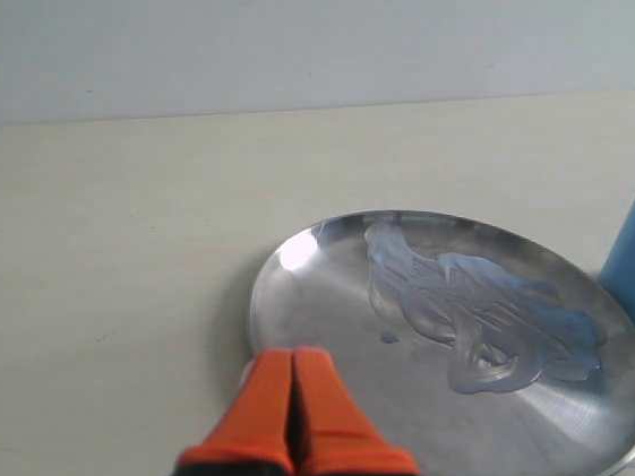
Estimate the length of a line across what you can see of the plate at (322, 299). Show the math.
Real size ≈ 25.3 cm
Opposite edges: (307, 228), (624, 466)
Apparent size = sqrt((624 - 307)^2 + (466 - 228)^2) = 396 px
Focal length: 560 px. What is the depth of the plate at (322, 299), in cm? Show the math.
Distance = focal length * real size / apparent size = 560 * 25.3 / 396 = 35.8 cm
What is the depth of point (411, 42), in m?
0.679
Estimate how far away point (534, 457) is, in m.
0.299
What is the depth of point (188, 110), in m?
0.656
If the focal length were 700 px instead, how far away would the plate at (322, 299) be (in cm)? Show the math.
Distance = focal length * real size / apparent size = 700 * 25.3 / 396 = 44.7 cm
